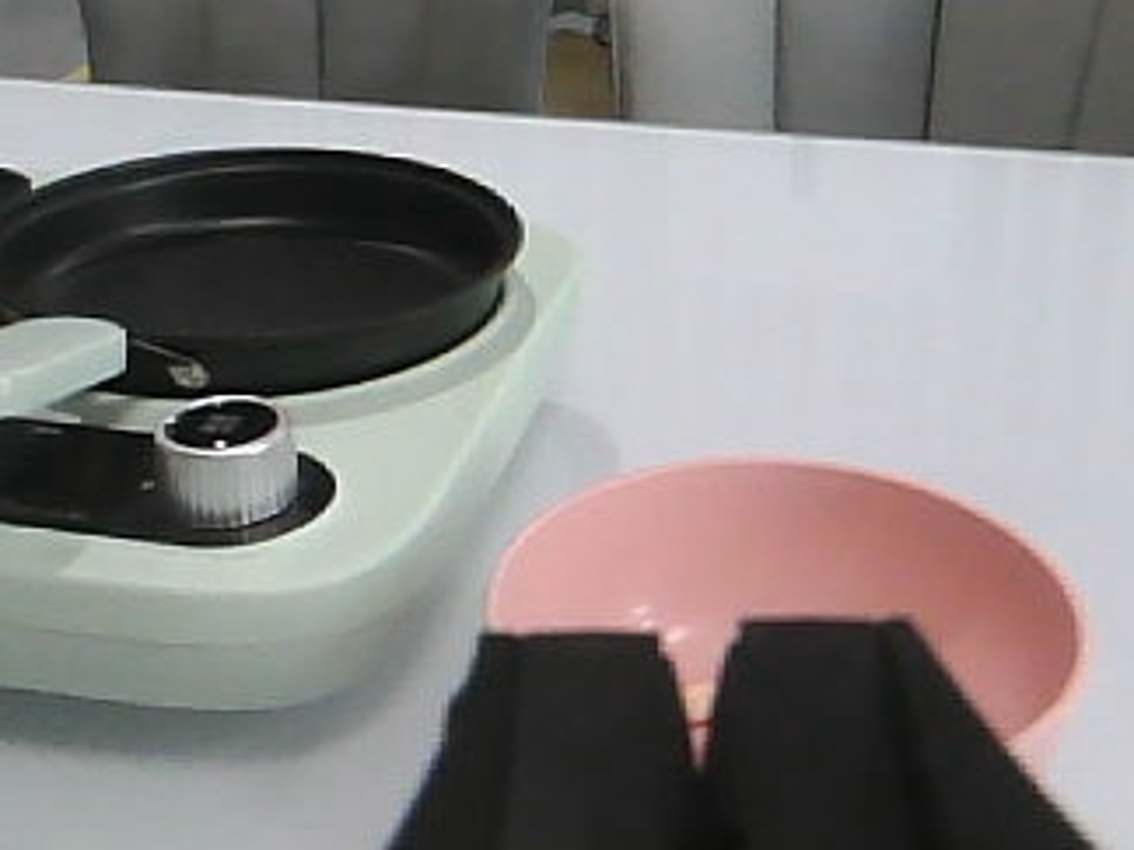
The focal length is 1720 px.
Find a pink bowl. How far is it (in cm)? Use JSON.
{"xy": [694, 550], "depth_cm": 42.9}
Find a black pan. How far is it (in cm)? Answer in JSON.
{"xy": [274, 271], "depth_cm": 56.0}
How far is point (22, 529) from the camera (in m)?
0.397
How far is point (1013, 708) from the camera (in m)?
0.377
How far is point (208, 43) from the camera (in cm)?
177.9
